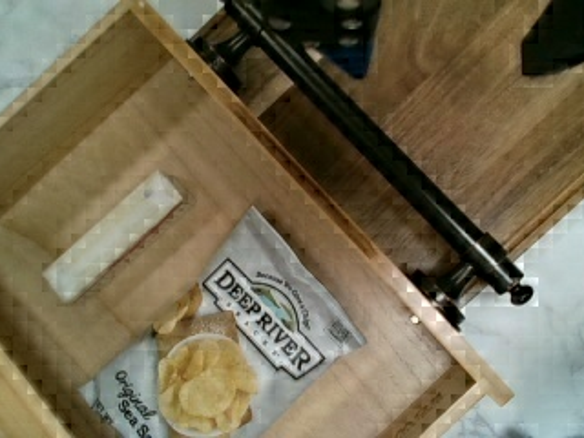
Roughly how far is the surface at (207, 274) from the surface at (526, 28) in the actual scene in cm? Straight line: 31.1 cm.
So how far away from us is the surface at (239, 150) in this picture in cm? 45.1 cm.
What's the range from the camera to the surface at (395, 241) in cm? The surface at (395, 241) sits about 43.4 cm away.
